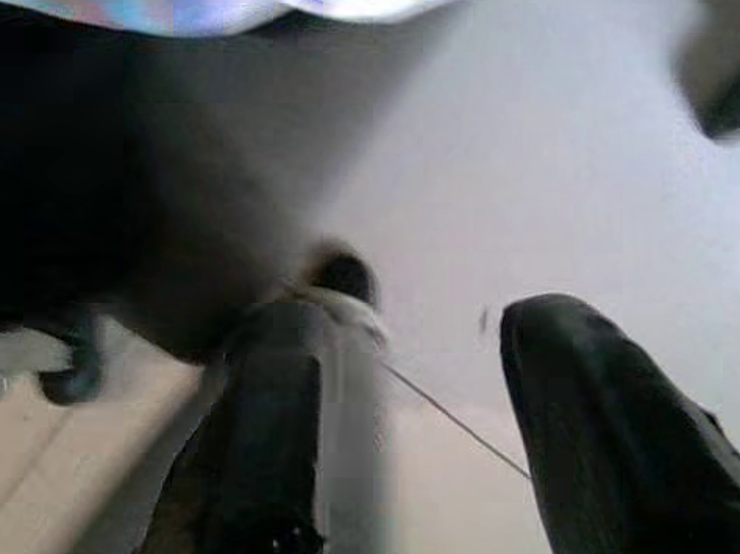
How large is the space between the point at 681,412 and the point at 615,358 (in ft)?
0.033

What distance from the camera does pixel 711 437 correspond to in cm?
6.8

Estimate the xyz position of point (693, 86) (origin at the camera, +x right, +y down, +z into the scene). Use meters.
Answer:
(0.273, -0.161, 0.555)

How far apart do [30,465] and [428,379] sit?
425mm

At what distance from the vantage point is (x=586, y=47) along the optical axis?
1.802 feet

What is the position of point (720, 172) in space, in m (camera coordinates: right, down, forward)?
(0.304, -0.091, 0.574)

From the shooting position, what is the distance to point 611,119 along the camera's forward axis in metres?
0.564

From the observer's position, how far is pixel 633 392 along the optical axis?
0.072 meters

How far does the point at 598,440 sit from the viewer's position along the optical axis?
69mm

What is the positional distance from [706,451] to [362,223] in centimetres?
51.2

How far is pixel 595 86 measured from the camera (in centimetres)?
55.8

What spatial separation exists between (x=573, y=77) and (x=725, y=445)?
540mm

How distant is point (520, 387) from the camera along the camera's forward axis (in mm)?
96

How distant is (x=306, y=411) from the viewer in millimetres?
69

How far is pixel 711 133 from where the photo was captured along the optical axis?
565mm

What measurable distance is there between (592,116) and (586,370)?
53.6 centimetres

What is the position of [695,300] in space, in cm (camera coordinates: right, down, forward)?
(29.4, 2.1, 59.9)

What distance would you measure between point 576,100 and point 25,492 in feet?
2.197
